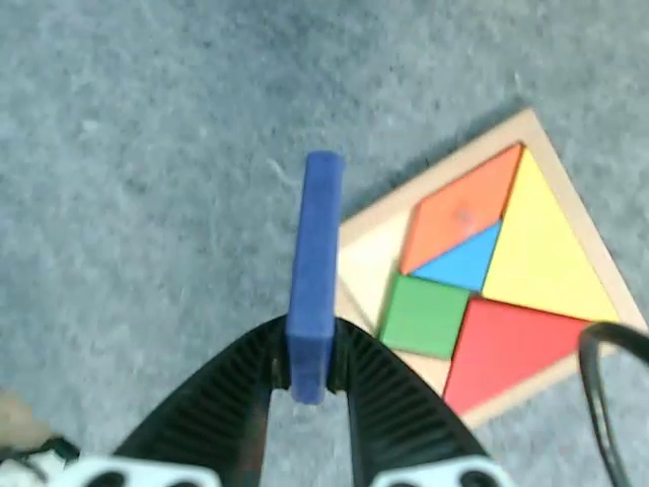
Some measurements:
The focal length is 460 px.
[request] please estimate depth for point 313,449
In millimetres, please. A rough figure will do.
[reply] Depth: 238 millimeters.
[request] i need the depth for point 52,361
In millimetres, please. A rough figure will do.
[reply] The depth is 226 millimeters.
[request] How much is the distance from point 12,181 to point 358,180 in millimetres? A rough figure will do.
[reply] Close to 158 millimeters.
[request] What's the z-distance of point 430,208 from the camera in millimetres? A rough figure will do.
[reply] 203 millimeters.
